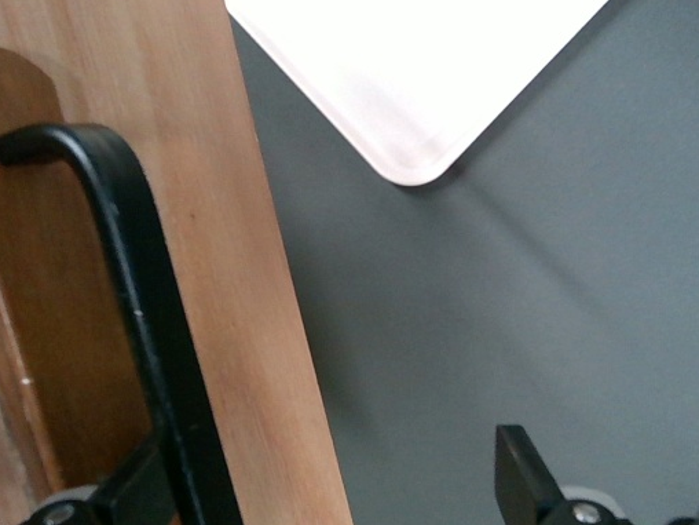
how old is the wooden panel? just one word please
unknown
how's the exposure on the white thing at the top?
very bright, mostly blown out
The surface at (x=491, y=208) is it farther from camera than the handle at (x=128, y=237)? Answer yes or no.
Yes
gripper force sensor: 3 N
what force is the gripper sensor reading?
the gripper force sensor reads 3 N.
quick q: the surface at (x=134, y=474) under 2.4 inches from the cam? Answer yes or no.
No
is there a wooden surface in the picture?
yes, there's a wooden surface on the left side.
